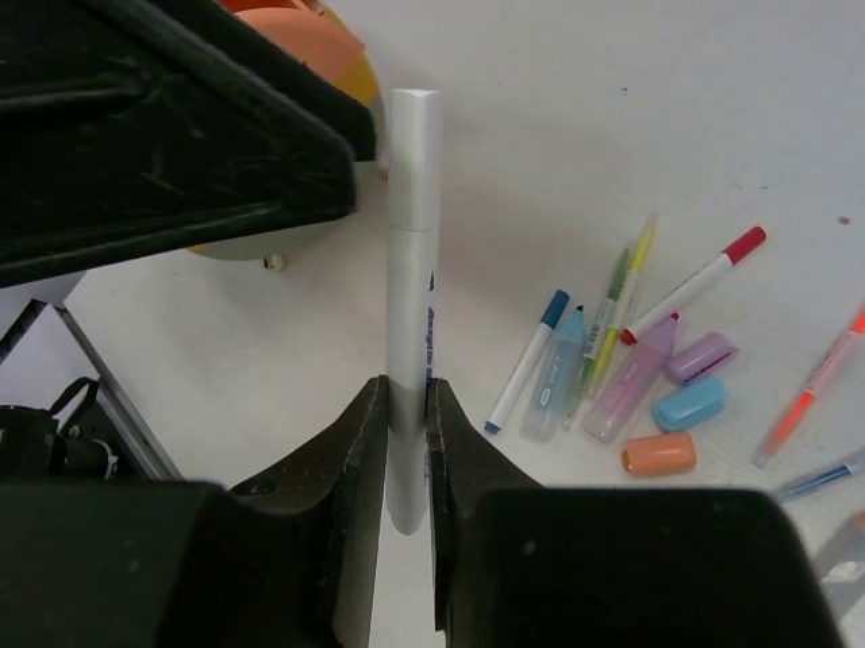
<question>I want to know how far the blue-capped pen seen at (x=527, y=362) is from the white marker seen at (x=410, y=243).</question>
<answer>29.5 centimeters.</answer>
<question>How much does the orange block seen at (x=660, y=454) measure along its longest side?</question>
<answer>4.4 centimeters.</answer>
<question>open gripper how much for the orange block seen at (x=660, y=454)?</question>
<answer>2.5 centimeters.</answer>
<question>Please tell me the depth of the blue-capped pen seen at (x=527, y=362) as seen from the camera.</question>
<answer>40.4 centimeters.</answer>
<question>Which is further into the scene, the white marker seen at (x=410, y=243) or the orange block seen at (x=660, y=454)?</question>
<answer>The orange block.</answer>
